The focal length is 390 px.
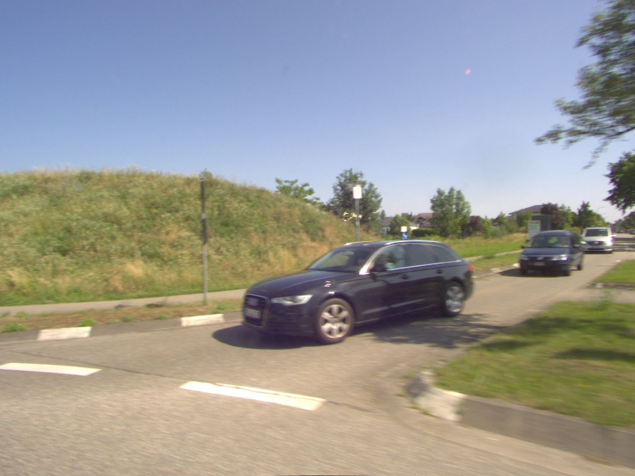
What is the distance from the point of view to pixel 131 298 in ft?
36.9

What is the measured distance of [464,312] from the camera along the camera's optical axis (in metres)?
7.81

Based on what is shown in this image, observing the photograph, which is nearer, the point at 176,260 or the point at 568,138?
the point at 568,138

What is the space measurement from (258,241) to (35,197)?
33.1 feet

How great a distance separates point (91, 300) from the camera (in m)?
11.0

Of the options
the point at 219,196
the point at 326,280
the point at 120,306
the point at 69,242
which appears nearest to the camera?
the point at 326,280

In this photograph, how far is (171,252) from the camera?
14.3 metres

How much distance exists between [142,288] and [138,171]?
919cm

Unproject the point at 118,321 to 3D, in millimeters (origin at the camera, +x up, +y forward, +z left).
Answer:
(-1501, 7247, 3693)

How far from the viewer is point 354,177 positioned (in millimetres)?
36023

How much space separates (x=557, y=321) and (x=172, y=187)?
54.6 ft

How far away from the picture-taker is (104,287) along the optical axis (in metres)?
11.9

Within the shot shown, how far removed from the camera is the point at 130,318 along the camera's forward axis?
7.41 m

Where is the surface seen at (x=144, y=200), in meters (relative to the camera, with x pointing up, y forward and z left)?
(1.57, 17.25, 7.61)

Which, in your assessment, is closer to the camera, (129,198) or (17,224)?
(17,224)

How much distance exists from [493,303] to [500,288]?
2.87 meters

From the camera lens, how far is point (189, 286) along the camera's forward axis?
12.5 meters

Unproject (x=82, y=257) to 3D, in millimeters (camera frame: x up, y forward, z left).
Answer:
(-667, 13735, 8241)

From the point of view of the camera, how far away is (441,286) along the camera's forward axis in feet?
23.5

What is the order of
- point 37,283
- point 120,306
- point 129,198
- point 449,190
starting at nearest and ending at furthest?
point 120,306
point 37,283
point 129,198
point 449,190

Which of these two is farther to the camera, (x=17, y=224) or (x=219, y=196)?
(x=219, y=196)

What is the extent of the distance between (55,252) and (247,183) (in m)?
9.83

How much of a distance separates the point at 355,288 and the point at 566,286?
8780mm
